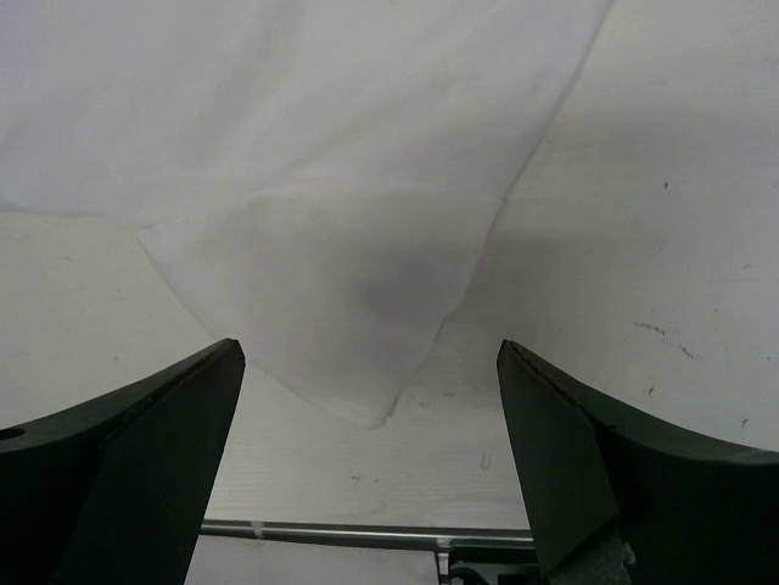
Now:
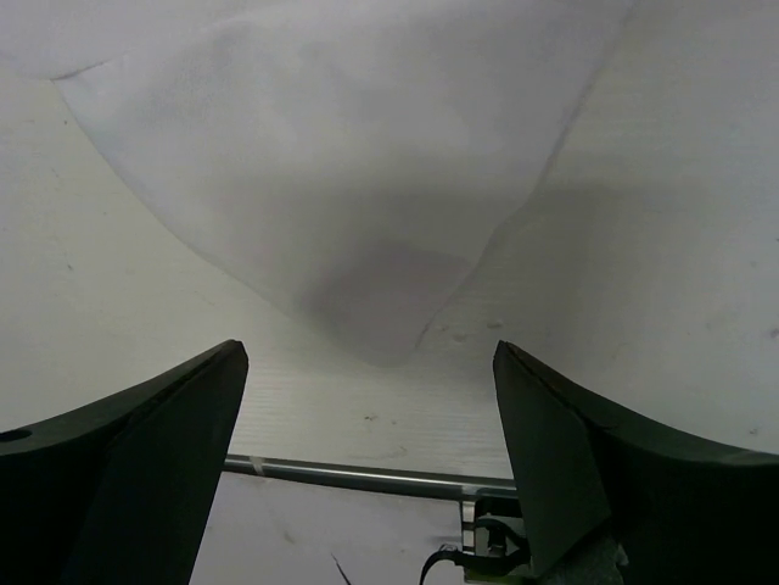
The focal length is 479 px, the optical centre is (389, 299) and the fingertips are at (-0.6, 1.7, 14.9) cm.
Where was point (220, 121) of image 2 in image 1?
[250, 255]
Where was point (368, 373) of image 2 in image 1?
[353, 437]
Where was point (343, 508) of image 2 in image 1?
[333, 567]
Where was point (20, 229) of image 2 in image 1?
[81, 330]
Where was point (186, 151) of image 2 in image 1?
[224, 275]
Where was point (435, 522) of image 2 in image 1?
[414, 574]
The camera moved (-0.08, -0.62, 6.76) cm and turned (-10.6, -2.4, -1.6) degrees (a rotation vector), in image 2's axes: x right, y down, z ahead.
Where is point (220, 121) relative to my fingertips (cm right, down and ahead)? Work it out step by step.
In image 1: (250, 255)
Lens distortion: small
Corrected for the turn = (250, 255) rotated by (10.6, 2.4, 1.6) degrees = (270, 160)
Parallax in x = 270 - 220 = 50 px
Pixels from centre = 270 - 389 = -119 px
Depth = (focal length × move right - pixels from centre × move ahead) / parallax = (479 × (-0.08) - (-119) × 6.76) / 50 = (-38.32 - (-804.44)) / 50 = 766.12 / 50 = 15.3 cm
Right of the camera ≈ -5.5 cm
Down from the camera ≈ -5.8 cm
Offset = (right, down, depth) - fingertips = (-5.5, -5.8, 15.3) - (-0.6, 1.7, 14.9) = (-4.9, -7.5, 0.4) cm
If I closed now, would that point be between the fingertips? no
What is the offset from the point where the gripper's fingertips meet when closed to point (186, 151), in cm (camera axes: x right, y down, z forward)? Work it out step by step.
In image 1: (224, 275)
Lens distortion: small
Corrected for the turn = (224, 275) rotated by (10.6, 2.4, 1.6) degrees = (244, 181)
Parallax in x = 244 - 186 = 58 px
Pixels from centre = 244 - 389 = -145 px
Depth = (focal length × move right - pixels from centre × move ahead) / parallax = (479 × (-0.08) - (-145) × 6.76) / 58 = (-38.32 - (-980.2)) / 58 = 941.88 / 58 = 16.2 cm
Right of the camera = (x - centre x) × depth / focal length = (186 - 389) × 16.2 / 479 = -6.9 cm
Down from the camera = (y - centre y) × depth / focal length = (151 - 299) × 16.2 / 479 = -5.0 cm
Offset = (right, down, depth) - fingertips = (-6.9, -5.0, 16.2) - (-0.6, 1.7, 14.9) = (-6.3, -6.7, 1.3) cm
If I closed now, would that point be between the fingertips? no
